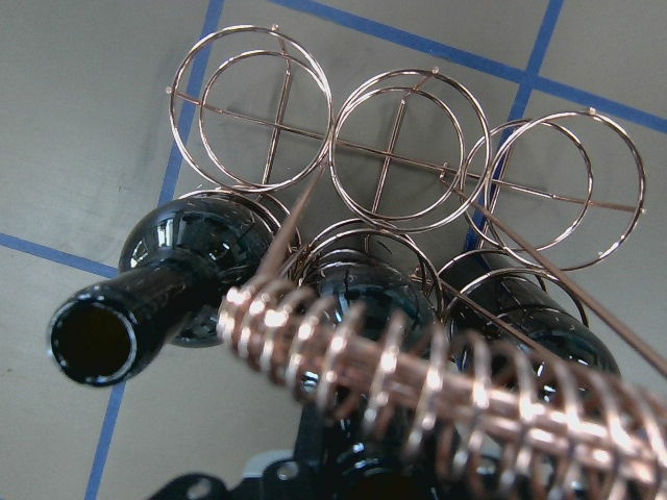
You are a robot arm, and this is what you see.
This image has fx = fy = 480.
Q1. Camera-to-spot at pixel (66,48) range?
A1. 0.356 meters

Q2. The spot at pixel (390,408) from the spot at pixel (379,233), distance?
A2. 0.239 meters

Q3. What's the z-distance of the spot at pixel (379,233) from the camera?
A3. 0.351 meters

